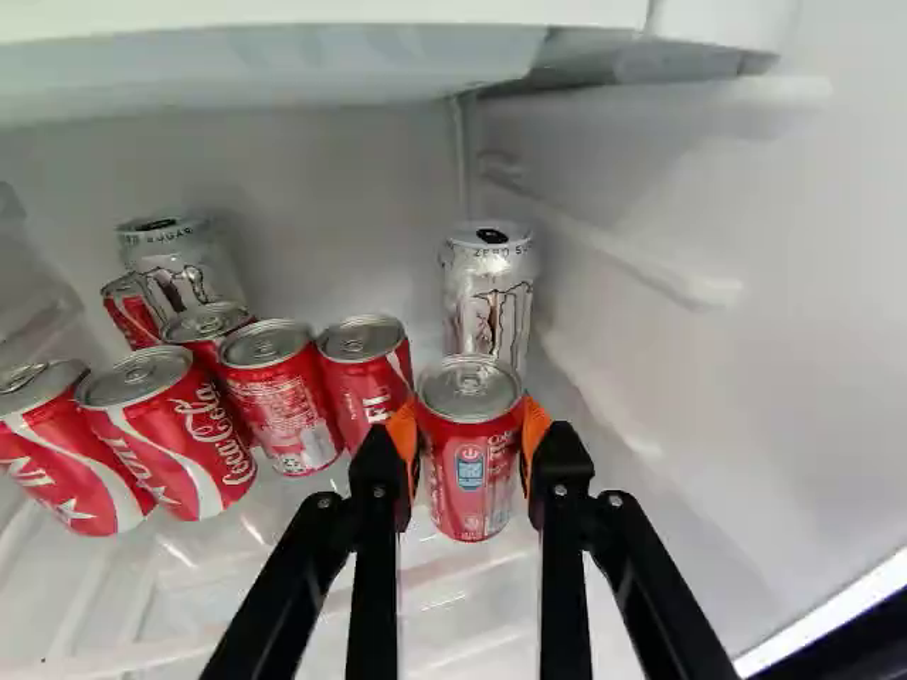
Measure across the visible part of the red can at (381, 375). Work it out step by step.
Physical size ≈ 5.2 cm
Edge pixels: (328, 392), (411, 367)
Size in the image = √((411 - 328)² + (392 - 367)²) = 87 px
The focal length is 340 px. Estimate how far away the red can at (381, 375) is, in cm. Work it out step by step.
Distance = focal length × physical size / size in the image = 340 × 5.2 / 87 = 20.3 cm
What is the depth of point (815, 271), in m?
0.10
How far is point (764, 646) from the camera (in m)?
0.14
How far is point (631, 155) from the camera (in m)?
0.15
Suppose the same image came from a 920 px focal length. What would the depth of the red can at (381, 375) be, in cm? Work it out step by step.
Distance = focal length × physical size / size in the image = 920 × 5.2 / 87 = 55.0 cm
